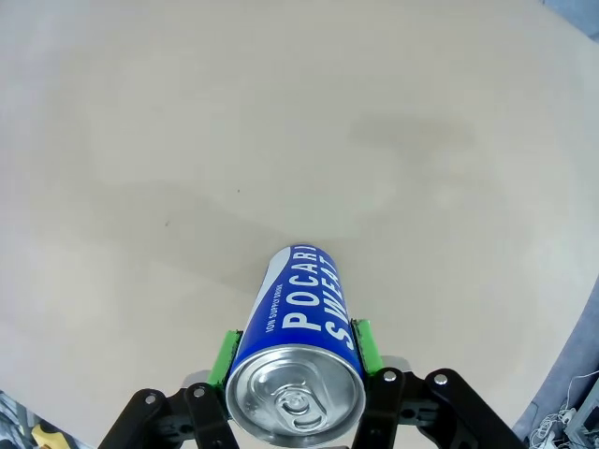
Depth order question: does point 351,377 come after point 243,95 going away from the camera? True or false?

false

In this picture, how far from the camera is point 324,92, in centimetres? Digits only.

19.9

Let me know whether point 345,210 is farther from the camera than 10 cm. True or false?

true

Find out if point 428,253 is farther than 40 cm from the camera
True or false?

false

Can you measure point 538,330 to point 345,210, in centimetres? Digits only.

18.3

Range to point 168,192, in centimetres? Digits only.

21.8

